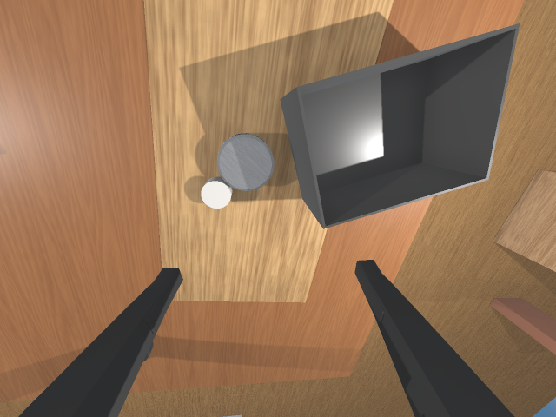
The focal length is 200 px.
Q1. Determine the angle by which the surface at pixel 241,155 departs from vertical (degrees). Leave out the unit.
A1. 90

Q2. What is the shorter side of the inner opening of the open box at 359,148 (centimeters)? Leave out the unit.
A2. 16

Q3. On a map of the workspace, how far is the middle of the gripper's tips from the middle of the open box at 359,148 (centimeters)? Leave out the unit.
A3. 18

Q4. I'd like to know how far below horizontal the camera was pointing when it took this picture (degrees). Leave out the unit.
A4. 65

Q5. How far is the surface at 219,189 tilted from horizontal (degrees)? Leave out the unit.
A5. 0

